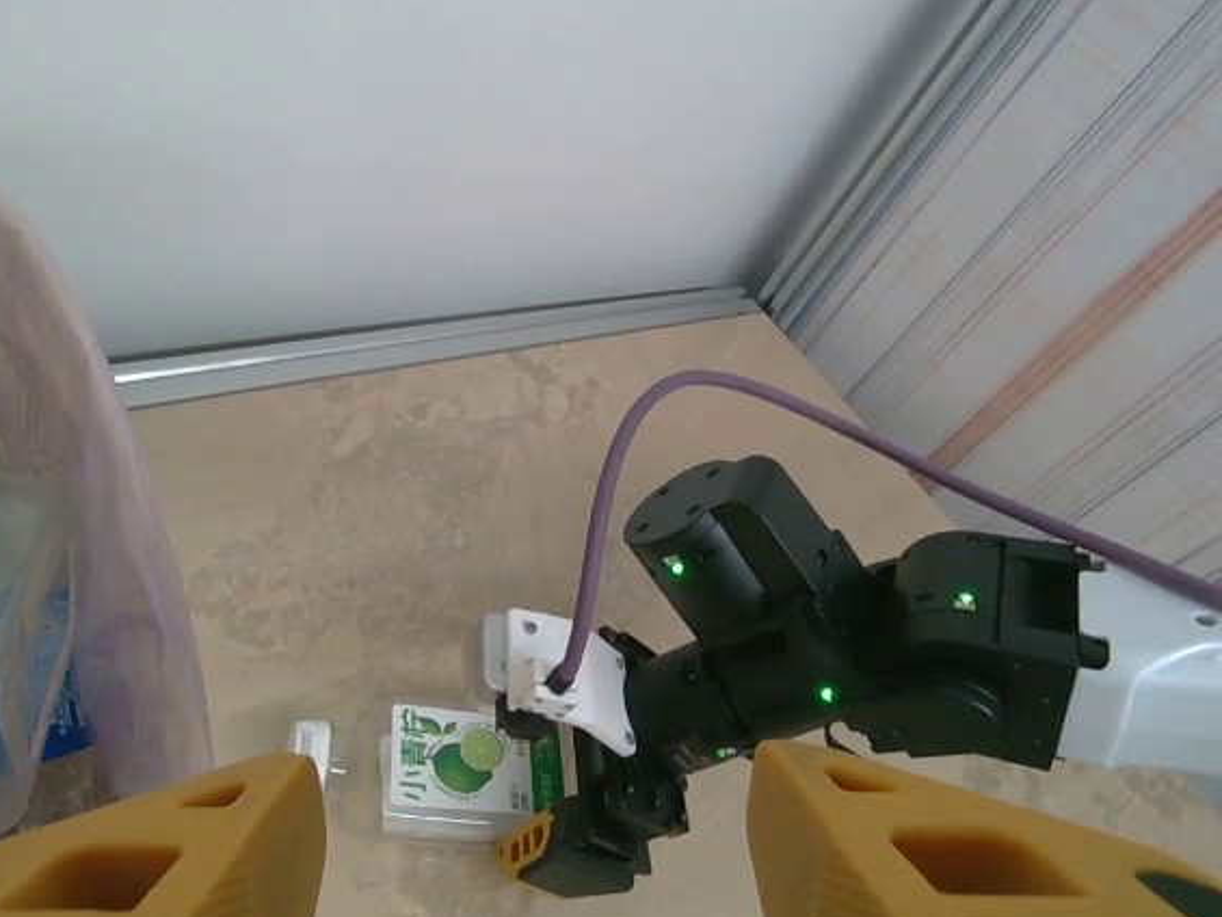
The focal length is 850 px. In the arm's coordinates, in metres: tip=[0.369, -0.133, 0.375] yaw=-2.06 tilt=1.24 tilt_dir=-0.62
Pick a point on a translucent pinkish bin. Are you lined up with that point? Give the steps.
Translucent pinkish bin: at (120, 524)
Spot straight below the gripper: below the image
Error right in the image ≈ -0.063 m
Error up in the image ≈ 0.066 m
Image right, in the arm's axes = (cos(yaw), sin(yaw)) = (cos(-2.06), sin(-2.06)) = (-0.470, -0.883)
Image up, in the arm's axes = (-sin(yaw), cos(yaw)) = (0.883, -0.470)
Move = error right × image right + error up × image up = -0.063 × (-0.470, -0.883) + 0.066 × (0.883, -0.470) = (0.088, 0.025) m
Target = tip + move = (0.369, -0.133) + (0.088, 0.025) = (0.457, -0.108) m
Length of the move = √(0.088² + 0.025²) = 0.091 m
Lined up (within 0.02 m)? 0.091 ≥ 0.02, so no
